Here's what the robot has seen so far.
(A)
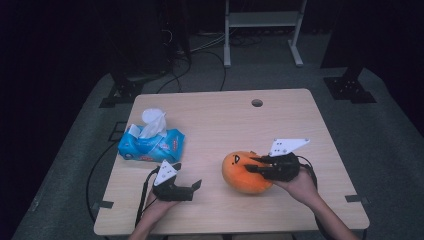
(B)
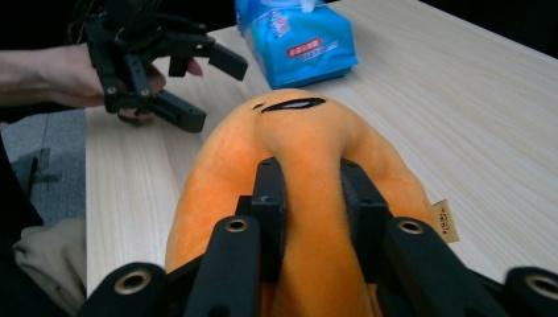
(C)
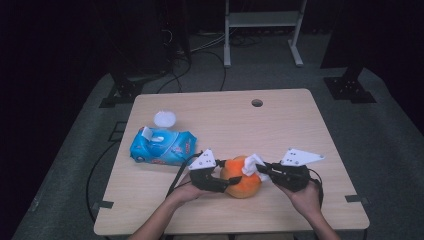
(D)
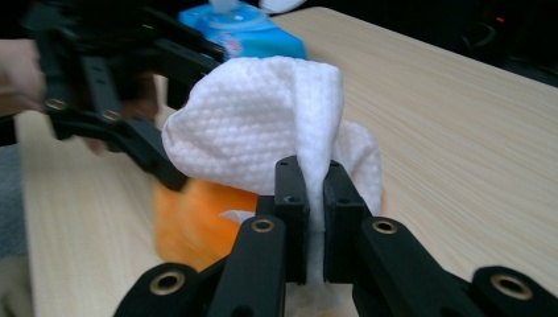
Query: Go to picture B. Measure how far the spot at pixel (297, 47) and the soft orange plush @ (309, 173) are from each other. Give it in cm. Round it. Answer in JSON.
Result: {"estimate_cm": 29}
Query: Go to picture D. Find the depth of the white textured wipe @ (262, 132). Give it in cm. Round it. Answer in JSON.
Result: {"estimate_cm": 11}
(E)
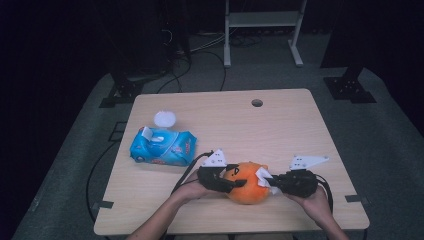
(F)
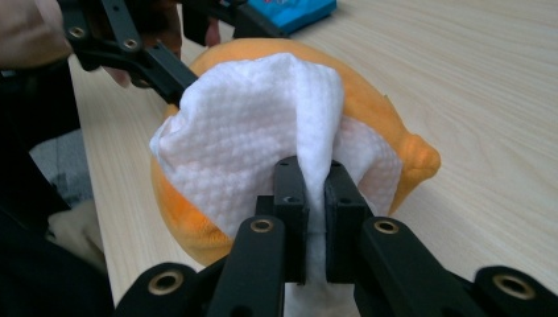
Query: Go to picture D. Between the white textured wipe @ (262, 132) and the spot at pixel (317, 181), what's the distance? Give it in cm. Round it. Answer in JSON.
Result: {"estimate_cm": 3}
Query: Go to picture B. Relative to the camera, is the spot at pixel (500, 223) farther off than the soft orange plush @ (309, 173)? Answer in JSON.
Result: {"estimate": true}
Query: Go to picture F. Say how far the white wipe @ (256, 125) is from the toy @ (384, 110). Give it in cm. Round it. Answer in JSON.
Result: {"estimate_cm": 6}
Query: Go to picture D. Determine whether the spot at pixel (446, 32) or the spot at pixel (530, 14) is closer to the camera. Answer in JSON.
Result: {"estimate": "spot at pixel (530, 14)"}
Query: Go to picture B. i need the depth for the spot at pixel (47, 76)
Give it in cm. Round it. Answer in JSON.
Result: {"estimate_cm": 26}
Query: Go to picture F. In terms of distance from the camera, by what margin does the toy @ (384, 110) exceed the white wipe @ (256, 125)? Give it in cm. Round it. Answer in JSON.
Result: {"estimate_cm": 3}
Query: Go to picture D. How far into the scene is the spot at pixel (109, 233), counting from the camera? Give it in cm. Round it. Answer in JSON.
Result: {"estimate_cm": 23}
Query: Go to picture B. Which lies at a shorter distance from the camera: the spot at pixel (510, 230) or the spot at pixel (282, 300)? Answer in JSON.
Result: {"estimate": "spot at pixel (282, 300)"}
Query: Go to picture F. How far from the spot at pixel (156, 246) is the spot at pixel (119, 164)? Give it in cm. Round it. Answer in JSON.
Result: {"estimate_cm": 10}
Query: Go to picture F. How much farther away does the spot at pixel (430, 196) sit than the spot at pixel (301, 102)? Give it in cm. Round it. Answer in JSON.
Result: {"estimate_cm": 8}
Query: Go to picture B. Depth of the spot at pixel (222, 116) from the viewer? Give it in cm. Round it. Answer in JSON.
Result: {"estimate_cm": 34}
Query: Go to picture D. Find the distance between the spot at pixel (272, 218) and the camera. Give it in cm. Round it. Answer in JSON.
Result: {"estimate_cm": 7}
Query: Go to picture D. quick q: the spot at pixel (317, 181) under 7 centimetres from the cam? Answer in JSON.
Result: {"estimate": false}
